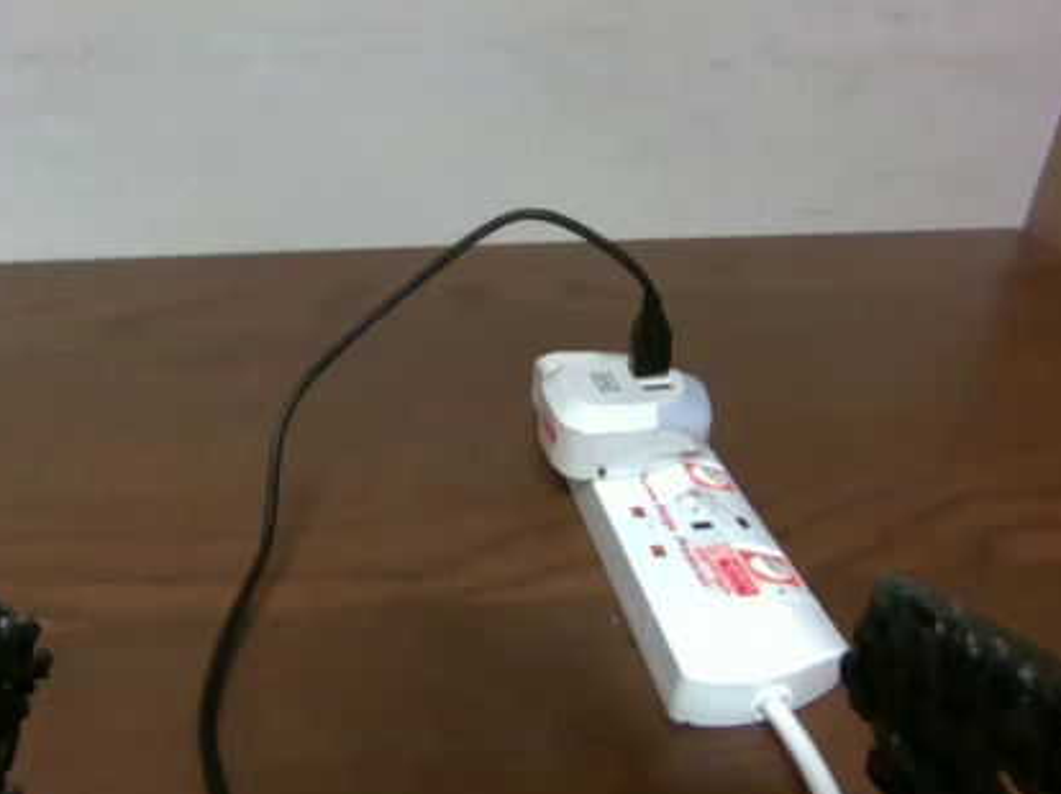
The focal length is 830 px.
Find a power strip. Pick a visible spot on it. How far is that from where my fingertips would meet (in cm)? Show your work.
Where the fingertips would meet: at (413, 672), depth ~ 9.5 cm
Power strip: at (739, 639), depth ~ 27.8 cm
Ahead = object depth - fingertip depth = 27.8 - 9.5 = 18.3 cm
Right of the fingertips ~ 10.9 cm
Down from the fingertips ~ 5.7 cm
Straight-line distance = sqrt(ahead**2 + right**2 + down**2) = sqrt(18.3**2 + 10.9**2 + 5.7**2) = 22.0 cm
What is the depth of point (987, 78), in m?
0.610
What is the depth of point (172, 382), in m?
0.464
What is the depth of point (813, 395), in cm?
45.7
